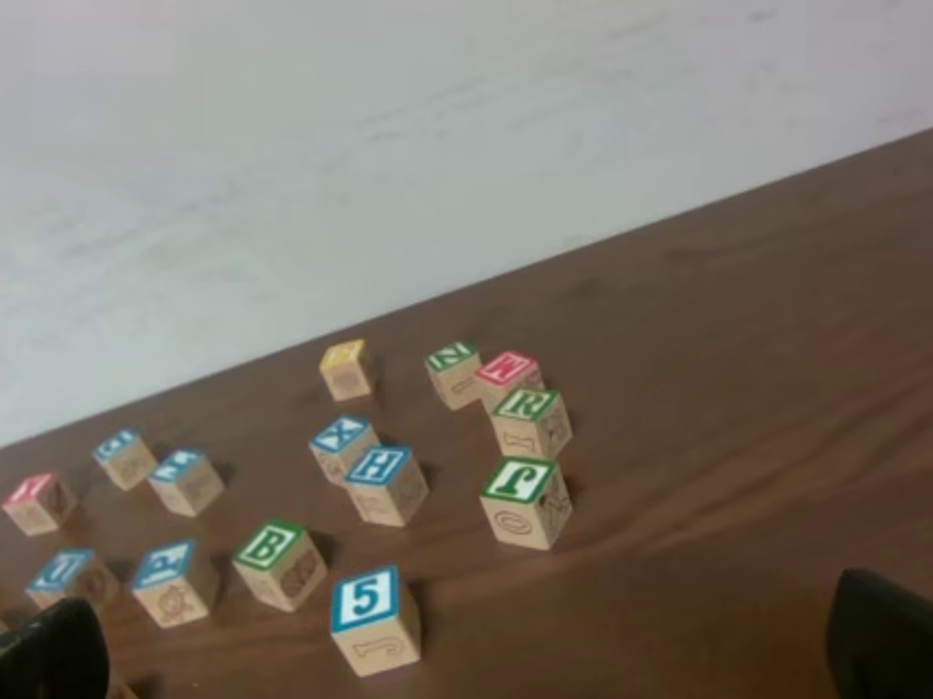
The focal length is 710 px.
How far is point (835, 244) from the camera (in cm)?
48.1
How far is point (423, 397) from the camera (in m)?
0.488
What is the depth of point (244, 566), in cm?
35.1
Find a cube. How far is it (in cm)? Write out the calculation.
Pixel: (526, 500)
Endpoints: (482, 503), (570, 503)
Size in pixels = 570 - 482 = 88 px
True size ≈ 4.2 cm
Distance = focal length × true size / size in pixels = 710 × 4.2 / 88 = 33.9 cm
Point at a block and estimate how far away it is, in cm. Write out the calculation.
Pixel: (375, 621)
Endpoints: (360, 574), (388, 669)
Size in pixels = √((388 - 360)² + (669 - 574)²) = 99 px
True size ≈ 4.1 cm
Distance = focal length × true size / size in pixels = 710 × 4.1 / 99 = 29.4 cm
